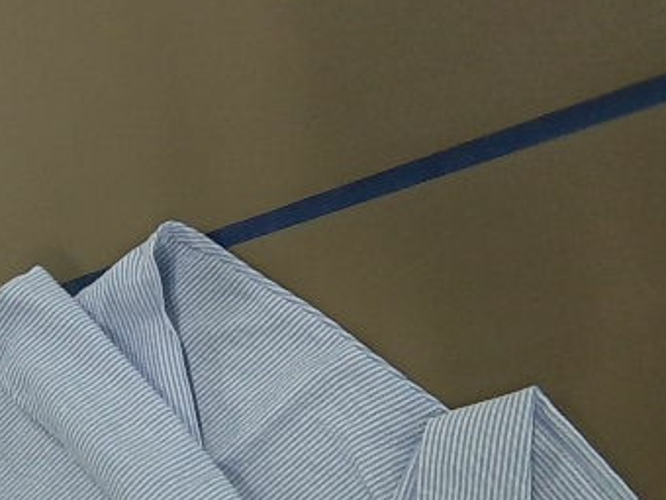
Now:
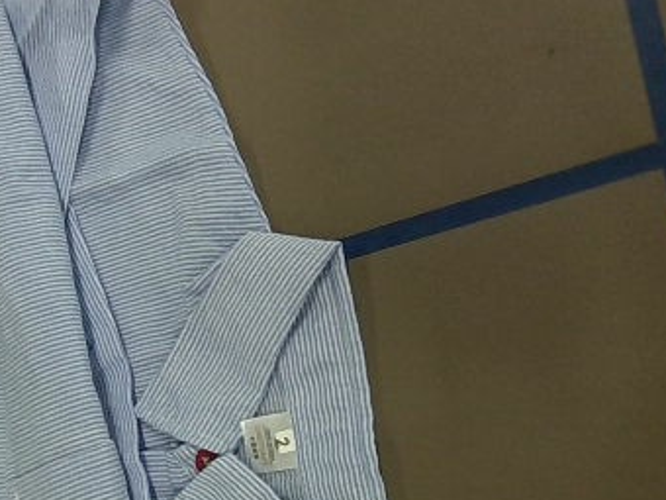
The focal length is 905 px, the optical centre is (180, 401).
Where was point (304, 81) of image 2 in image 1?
[338, 9]
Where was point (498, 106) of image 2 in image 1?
[544, 26]
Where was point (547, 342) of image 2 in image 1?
[598, 271]
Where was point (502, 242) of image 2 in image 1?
[549, 169]
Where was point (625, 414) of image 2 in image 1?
out of view
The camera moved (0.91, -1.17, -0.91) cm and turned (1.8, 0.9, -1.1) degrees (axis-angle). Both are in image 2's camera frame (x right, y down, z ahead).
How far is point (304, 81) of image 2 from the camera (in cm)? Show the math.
In image 1: (338, 9)
Lens distortion: small
With the camera's turn undone = (338, 9) rotated by (-1.8, -0.9, 1.1) degrees = (329, 46)
Shift in y = 46 - 81 = -35 px
Pixels from centre = 46 - 401 = -355 px
Depth = (focal length * move down - pixels from centre * move ahead) / shift = (905 * (-1.17) - (-355) * (-0.91)) / (-35) = (-1058.85 - 323.05) / (-35) = -1381.9 / (-35) = 39.5 cm
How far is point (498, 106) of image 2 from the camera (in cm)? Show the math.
In image 1: (544, 26)
Lens distortion: small
With the camera's turn undone = (544, 26) rotated by (-1.8, -0.9, 1.1) degrees = (530, 68)
Shift in y = 68 - 106 = -38 px
Pixels from centre = 68 - 401 = -333 px
Depth = (focal length * move down - pixels from centre * move ahead) / shift = (905 * (-1.17) - (-333) * (-0.91)) / (-38) = (-1058.85 - 303.03) / (-38) = -1361.88 / (-38) = 35.8 cm
